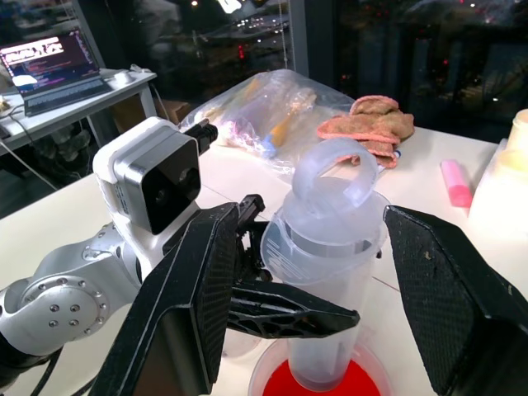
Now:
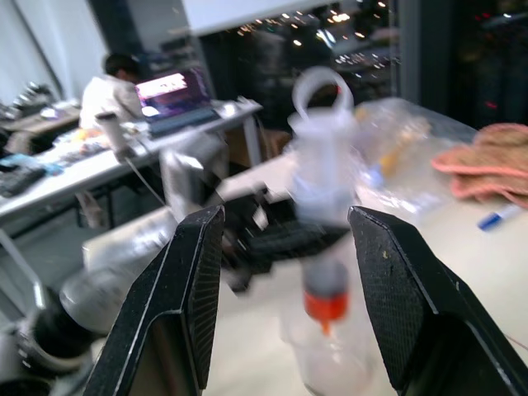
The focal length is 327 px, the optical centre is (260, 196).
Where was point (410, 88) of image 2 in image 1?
[299, 57]
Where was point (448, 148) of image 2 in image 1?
[329, 117]
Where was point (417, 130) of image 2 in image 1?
[304, 101]
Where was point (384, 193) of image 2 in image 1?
[276, 162]
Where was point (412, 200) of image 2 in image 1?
[301, 167]
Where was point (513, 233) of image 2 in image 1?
[378, 190]
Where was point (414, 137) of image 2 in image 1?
[301, 107]
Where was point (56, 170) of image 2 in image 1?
out of view
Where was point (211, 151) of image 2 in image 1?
moved
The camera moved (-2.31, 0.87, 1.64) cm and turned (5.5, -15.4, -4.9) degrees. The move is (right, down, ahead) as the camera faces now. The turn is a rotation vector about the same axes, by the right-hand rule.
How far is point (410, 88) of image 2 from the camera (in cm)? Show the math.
Same point in image 1: (299, 57)
Lens distortion: small
With the camera's turn undone = (299, 57) rotated by (-5.5, 15.4, 4.9) degrees = (401, 92)
Shift in x = 401 - 410 = -9 px, too small to triangulate
Estimated depth ≈ 105.8 cm
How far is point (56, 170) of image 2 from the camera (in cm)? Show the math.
Same point in image 1: out of view, so can't triangulate
Estimated depth ≈ 135.9 cm
